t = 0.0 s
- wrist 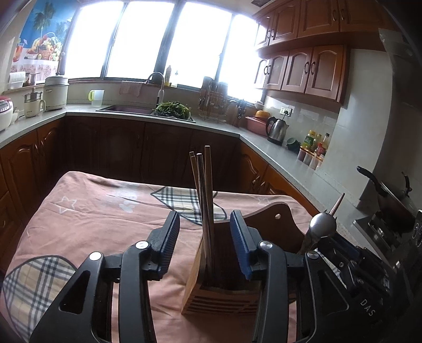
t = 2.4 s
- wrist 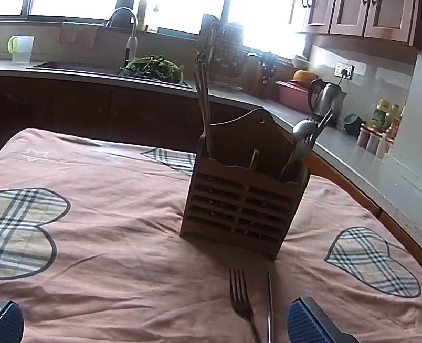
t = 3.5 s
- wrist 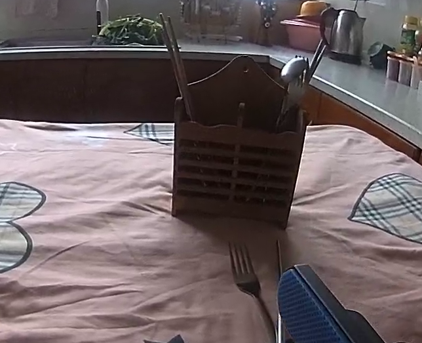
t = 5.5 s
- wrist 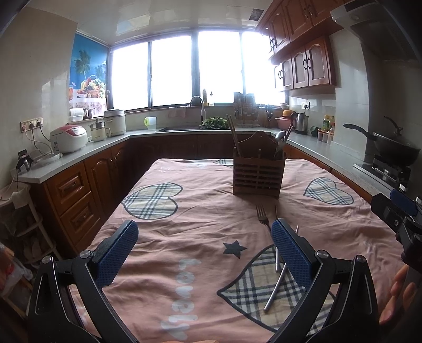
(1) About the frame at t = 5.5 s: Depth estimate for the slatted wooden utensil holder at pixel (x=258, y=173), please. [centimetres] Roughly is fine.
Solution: 44 cm
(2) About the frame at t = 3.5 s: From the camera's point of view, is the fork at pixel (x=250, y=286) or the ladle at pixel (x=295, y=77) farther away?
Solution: The ladle
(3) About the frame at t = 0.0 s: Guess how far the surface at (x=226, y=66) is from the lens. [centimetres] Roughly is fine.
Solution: 162 cm
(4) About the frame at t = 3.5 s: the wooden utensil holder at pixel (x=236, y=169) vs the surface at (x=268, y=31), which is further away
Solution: The surface at (x=268, y=31)
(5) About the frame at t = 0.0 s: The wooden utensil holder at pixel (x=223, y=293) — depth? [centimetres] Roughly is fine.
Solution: 12 cm
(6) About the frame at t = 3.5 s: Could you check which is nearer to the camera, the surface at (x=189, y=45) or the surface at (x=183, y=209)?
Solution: The surface at (x=183, y=209)
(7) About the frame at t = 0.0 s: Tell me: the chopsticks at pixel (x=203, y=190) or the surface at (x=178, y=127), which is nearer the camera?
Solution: The chopsticks at pixel (x=203, y=190)
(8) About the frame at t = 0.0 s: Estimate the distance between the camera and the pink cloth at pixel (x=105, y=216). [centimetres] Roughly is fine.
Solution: 29 cm
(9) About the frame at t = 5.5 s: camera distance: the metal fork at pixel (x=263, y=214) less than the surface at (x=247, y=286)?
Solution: No
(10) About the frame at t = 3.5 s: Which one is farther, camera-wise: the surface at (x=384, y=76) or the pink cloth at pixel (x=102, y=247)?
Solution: The surface at (x=384, y=76)
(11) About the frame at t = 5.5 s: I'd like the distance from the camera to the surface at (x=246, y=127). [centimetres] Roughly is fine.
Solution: 166 cm
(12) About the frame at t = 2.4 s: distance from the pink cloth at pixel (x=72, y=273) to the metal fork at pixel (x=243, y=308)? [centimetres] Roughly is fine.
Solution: 19 cm
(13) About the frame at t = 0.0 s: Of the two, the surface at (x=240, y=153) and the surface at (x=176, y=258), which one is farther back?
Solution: The surface at (x=240, y=153)
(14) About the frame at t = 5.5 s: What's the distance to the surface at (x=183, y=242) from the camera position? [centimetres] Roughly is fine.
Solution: 30 cm
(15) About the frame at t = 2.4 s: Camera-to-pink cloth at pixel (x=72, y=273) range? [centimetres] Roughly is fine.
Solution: 30 cm
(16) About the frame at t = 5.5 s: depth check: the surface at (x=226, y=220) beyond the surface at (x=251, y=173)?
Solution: No
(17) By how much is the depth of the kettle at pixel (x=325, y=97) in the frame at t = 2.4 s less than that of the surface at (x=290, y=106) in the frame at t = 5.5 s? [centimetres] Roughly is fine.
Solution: 30 cm
